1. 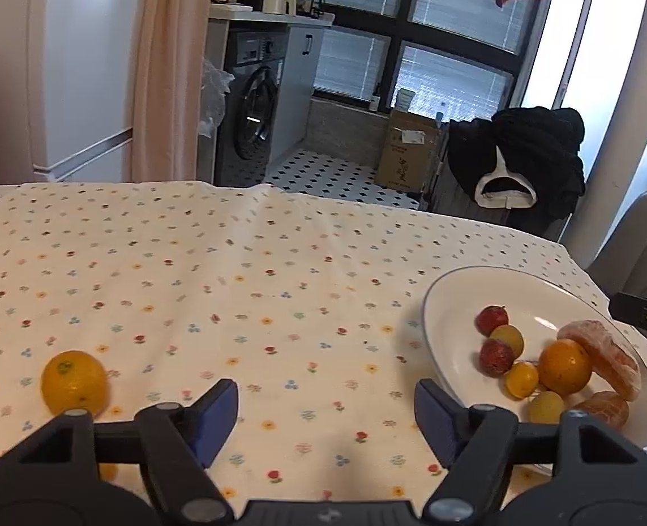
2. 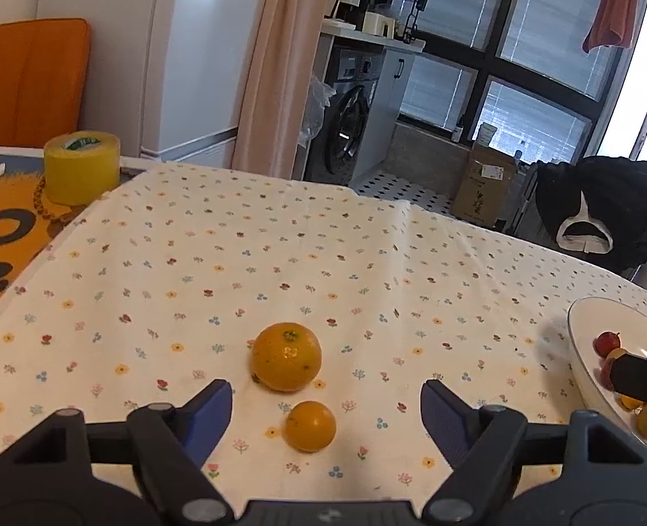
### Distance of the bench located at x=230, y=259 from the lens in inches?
12.8

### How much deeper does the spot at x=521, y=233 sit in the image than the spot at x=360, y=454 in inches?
40.9

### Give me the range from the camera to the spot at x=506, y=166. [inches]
91.0

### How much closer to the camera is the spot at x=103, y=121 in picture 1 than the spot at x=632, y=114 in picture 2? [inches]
29.1

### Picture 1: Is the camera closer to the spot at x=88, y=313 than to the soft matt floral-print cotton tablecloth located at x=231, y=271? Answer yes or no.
yes

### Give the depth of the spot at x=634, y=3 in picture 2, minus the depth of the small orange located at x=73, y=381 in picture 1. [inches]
43.4

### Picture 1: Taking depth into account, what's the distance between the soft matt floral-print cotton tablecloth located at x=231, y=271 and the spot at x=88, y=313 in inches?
4.6

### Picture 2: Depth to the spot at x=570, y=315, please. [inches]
11.8

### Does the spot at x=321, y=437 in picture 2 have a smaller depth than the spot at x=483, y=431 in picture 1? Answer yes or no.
no

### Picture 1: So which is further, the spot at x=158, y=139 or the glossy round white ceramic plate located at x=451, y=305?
spot at x=158, y=139

